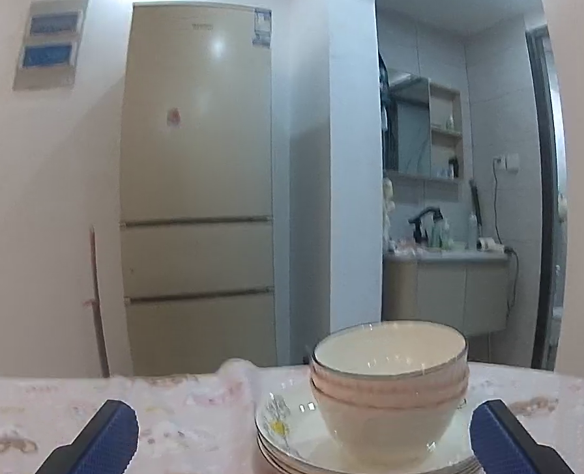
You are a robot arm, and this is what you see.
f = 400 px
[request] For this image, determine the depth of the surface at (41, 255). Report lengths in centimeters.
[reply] The surface at (41, 255) sits about 152.0 cm away.
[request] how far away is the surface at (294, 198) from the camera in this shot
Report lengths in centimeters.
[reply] 187.9 cm.
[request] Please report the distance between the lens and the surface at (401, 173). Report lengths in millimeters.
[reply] Looks like 2134 mm.
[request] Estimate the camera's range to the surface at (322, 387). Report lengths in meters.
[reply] It's about 0.257 m away.
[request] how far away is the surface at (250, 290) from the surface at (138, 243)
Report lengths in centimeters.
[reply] Close to 41.2 cm.
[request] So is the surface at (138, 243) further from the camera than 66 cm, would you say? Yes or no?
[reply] Yes
